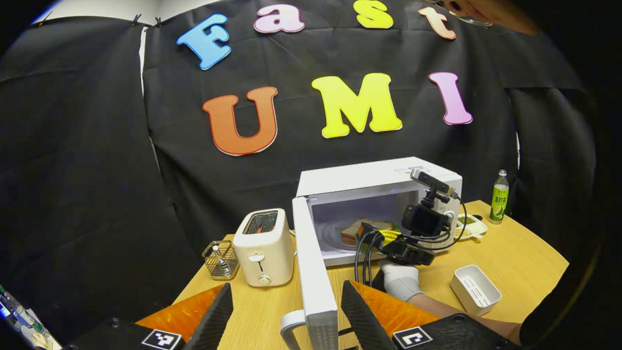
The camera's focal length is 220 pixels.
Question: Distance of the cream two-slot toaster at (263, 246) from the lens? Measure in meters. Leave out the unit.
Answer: 0.446

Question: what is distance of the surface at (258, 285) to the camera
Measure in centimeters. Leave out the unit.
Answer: 47.1

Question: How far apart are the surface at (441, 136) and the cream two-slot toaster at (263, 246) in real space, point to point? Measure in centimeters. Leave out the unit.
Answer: 86.7

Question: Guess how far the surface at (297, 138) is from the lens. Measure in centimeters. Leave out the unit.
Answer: 83.2

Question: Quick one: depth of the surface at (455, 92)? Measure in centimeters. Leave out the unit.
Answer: 78.2

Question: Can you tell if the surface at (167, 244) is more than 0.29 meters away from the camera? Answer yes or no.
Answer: Yes.

